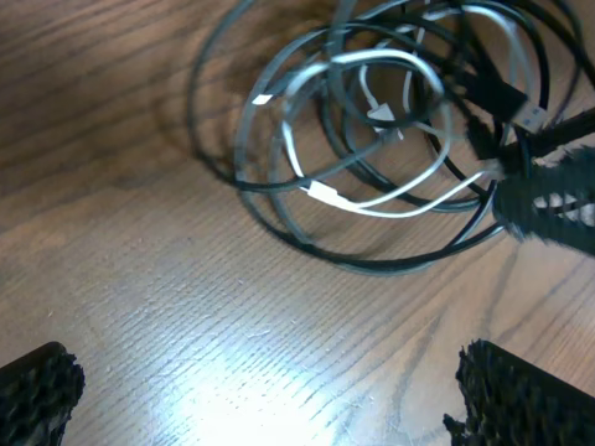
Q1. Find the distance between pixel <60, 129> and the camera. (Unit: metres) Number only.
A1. 0.190

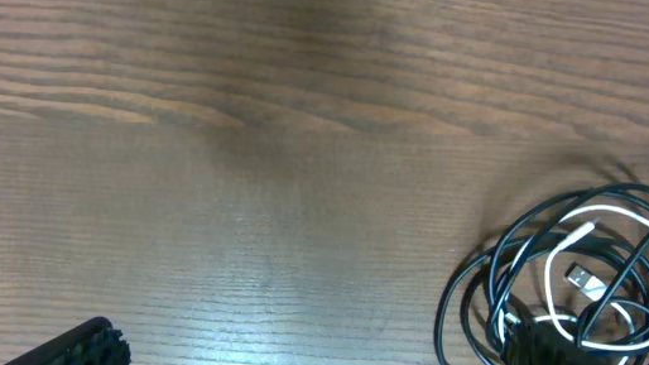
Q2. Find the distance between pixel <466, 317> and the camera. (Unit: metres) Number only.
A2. 0.285

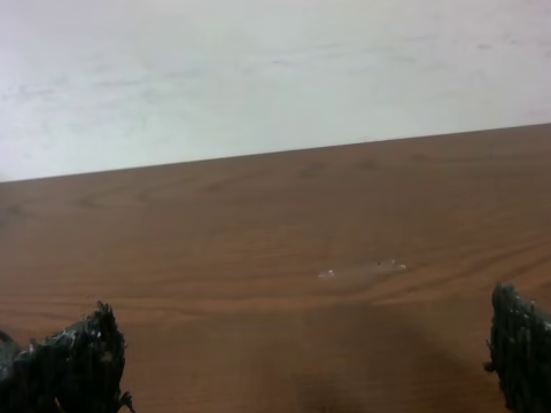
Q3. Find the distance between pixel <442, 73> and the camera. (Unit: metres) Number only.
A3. 0.542

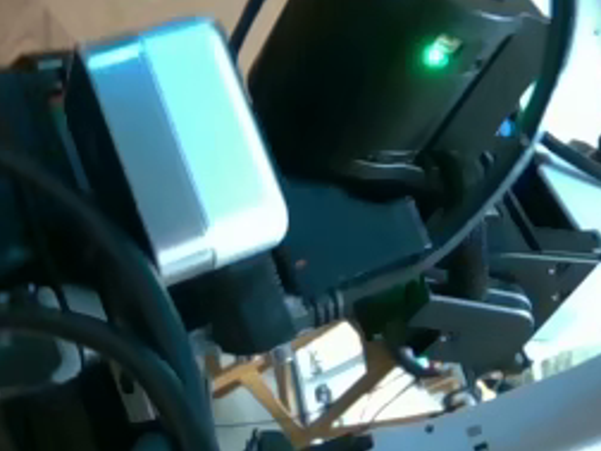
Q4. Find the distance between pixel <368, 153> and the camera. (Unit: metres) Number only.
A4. 0.202

